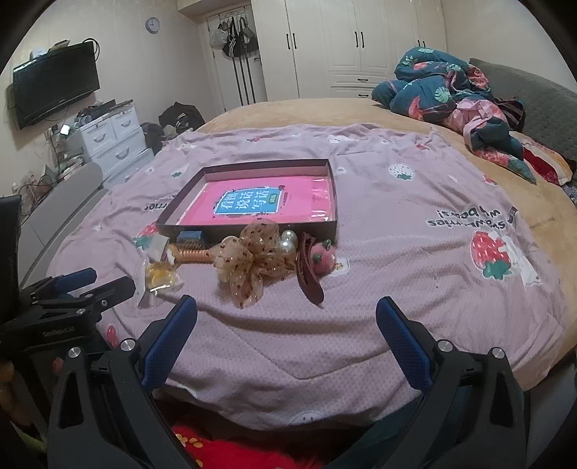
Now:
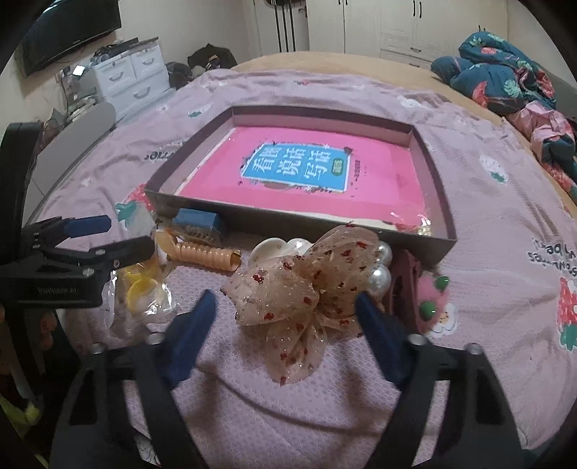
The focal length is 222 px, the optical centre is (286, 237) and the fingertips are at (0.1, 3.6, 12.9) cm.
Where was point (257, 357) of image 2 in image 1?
[227, 297]
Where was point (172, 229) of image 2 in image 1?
[177, 243]
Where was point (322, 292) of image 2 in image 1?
[255, 256]
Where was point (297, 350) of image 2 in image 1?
[247, 288]
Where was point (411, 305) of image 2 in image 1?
[305, 256]
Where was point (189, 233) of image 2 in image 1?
[187, 243]
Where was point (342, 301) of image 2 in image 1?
[267, 259]
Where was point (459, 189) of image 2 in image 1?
[361, 193]
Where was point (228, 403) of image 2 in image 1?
[212, 324]
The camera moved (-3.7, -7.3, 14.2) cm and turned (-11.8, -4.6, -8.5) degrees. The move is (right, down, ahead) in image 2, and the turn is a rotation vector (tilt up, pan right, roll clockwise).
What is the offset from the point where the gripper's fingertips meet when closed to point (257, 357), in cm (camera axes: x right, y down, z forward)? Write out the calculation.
Same point in image 1: (227, 297)
Lens distortion: too large to triangulate
Depth ≈ 13.6 cm
Right of the camera ≈ -2.0 cm
Down from the camera ≈ 8.3 cm
From the fingertips = (right, down, depth) − fingertips = (-2.0, 8.3, 13.6) − (0.1, 3.6, 12.9) = (-2.1, 4.7, 0.7) cm
Between the fingers? no
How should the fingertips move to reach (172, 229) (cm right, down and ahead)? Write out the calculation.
Same point in image 1: (177, 243)
Lens distortion: small
Without the rotation = (177, 243) rotated by (11.8, 4.6, 8.5) degrees = (200, 183)
Parallax in y = 183 − 229 = -46 px
Pixels from centre = 183 − 237 = -54 px
Depth = (focal length × move down − pixels from centre × move ahead) / parallax = (222 × (-7.3) − (-54) × 14.2) / (-46) = (-1620.6 − (-766.8)) / (-46) = -853.8 / (-46) = 18.6 cm
Right of the camera ≈ -10.6 cm
Down from the camera ≈ -0.7 cm
From the fingertips = (right, down, depth) − fingertips = (-10.6, -0.7, 18.6) − (0.1, 3.6, 12.9) = (-10.7, -4.3, 5.7) cm
Between the fingers? no
